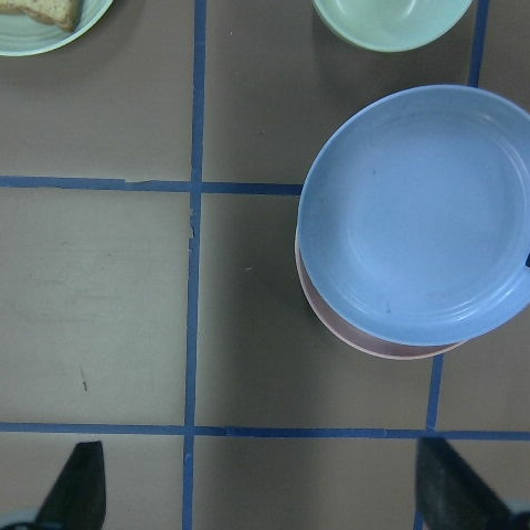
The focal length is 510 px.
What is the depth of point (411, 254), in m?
0.43
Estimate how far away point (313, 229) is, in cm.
41.4
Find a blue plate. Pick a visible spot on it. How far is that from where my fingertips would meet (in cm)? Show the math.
Where the fingertips would meet: pixel (256, 450), depth ≈ 16.0 cm
Blue plate: pixel (431, 193), depth ≈ 41.6 cm
Ahead = object depth - fingertip depth = 41.6 - 16.0 = 25.6 cm
Right of the fingertips ≈ 16.1 cm
Down from the fingertips ≈ -11.6 cm
Straight-line distance = sqrt(ahead^2 + right^2 + down^2) = sqrt(25.6^2 + 16.1^2 + (-11.6)^2) = 32.4 cm
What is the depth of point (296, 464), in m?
0.53
